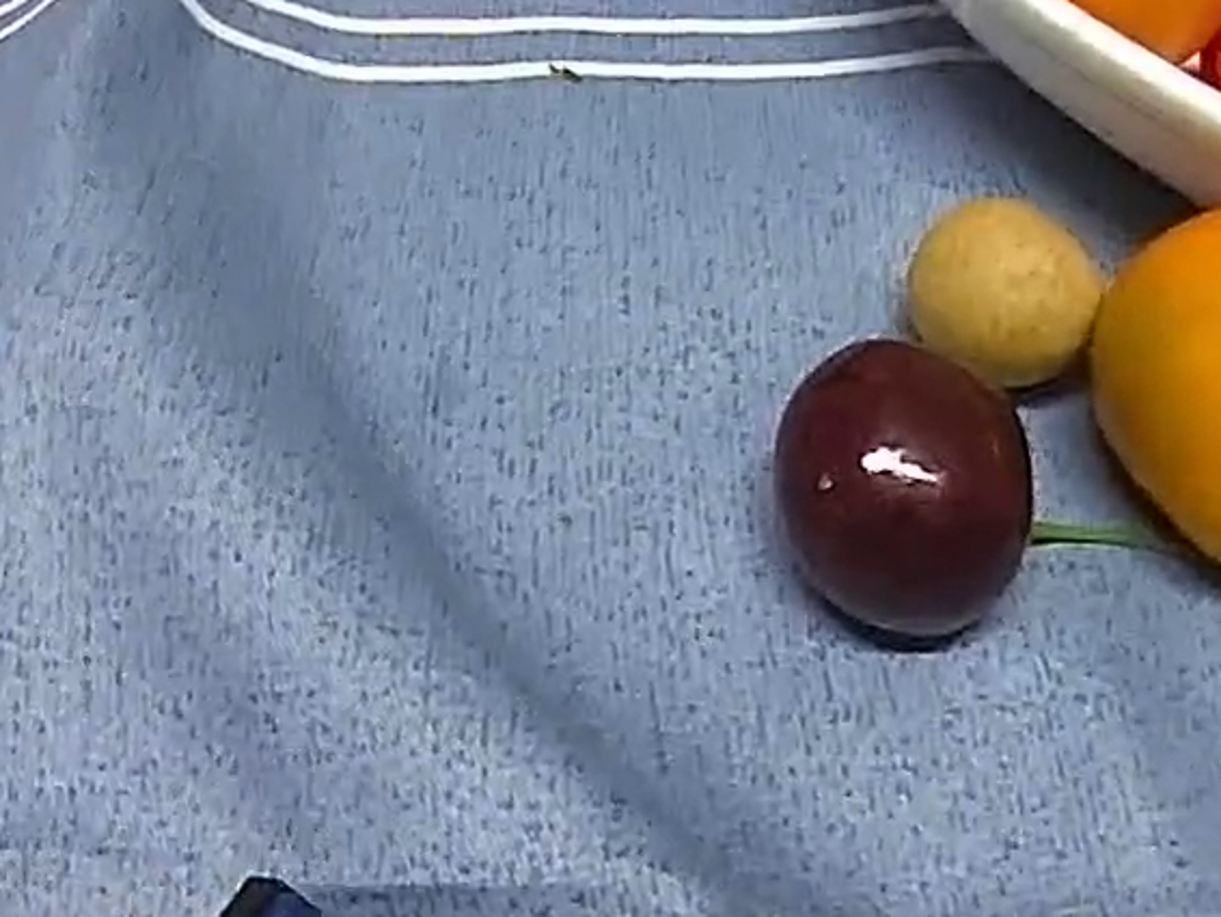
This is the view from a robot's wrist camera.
Operator: If the items were listed from top to bottom as they appear in the image, would the pale longan come after the dark cherry at [902, 488]?
Robot: no
Operator: To push the pale longan off the farther of the photo's left and right edges, which side of it do I poke, right or left?
Robot: right
Operator: To drag a selection box from the center of the pale longan to the center of the dark cherry at [902, 488] in top-origin pixel coordinates, would the y displacement be positive or negative?
Robot: positive
